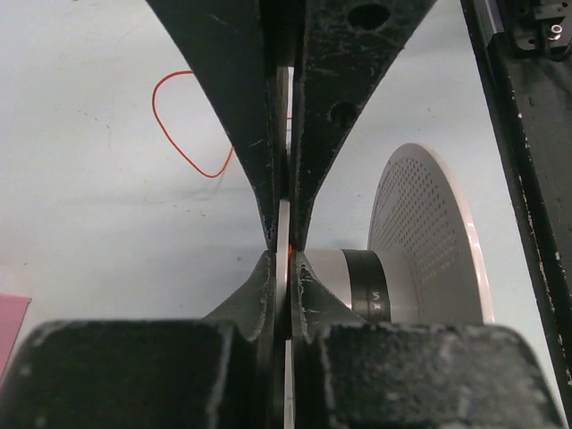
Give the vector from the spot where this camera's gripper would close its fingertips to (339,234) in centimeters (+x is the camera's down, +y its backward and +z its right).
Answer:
(-0.2, -16.9, 4.7)

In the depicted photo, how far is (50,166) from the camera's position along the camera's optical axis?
0.38 meters

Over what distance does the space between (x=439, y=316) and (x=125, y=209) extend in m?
0.31

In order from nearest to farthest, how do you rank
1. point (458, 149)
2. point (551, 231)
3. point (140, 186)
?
point (551, 231), point (458, 149), point (140, 186)

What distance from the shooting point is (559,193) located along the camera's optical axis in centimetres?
30.4

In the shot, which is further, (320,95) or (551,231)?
(551,231)

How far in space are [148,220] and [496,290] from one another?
1.055 feet

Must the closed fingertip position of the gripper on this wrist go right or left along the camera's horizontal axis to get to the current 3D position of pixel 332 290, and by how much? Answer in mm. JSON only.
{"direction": "right", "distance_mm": 22}

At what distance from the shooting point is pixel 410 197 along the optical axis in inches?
6.54

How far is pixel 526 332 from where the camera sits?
0.911 ft

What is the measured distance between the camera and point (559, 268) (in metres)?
0.29

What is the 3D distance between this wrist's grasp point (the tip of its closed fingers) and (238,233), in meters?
0.18

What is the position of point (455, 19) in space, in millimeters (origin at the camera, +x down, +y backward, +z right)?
(-214, -374, 180)

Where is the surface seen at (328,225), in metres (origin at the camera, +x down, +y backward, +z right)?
(0.008, -0.321, 0.036)

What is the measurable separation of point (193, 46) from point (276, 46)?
0.02 metres

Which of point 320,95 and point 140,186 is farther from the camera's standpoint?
point 140,186

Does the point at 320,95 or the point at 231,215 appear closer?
the point at 320,95

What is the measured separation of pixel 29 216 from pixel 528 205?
1.596 feet

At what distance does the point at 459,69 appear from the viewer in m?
0.35

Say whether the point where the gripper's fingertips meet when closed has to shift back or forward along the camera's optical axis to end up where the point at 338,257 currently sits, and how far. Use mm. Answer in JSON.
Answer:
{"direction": "forward", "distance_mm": 31}

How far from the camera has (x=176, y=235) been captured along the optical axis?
335 millimetres

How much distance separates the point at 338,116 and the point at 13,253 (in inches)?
15.40

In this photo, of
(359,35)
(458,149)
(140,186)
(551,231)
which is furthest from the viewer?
(140,186)

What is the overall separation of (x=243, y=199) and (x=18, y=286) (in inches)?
9.28

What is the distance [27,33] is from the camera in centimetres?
43.7

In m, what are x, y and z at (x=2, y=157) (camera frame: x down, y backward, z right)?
(-0.066, -0.385, -0.319)

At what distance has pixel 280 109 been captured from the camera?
105 millimetres
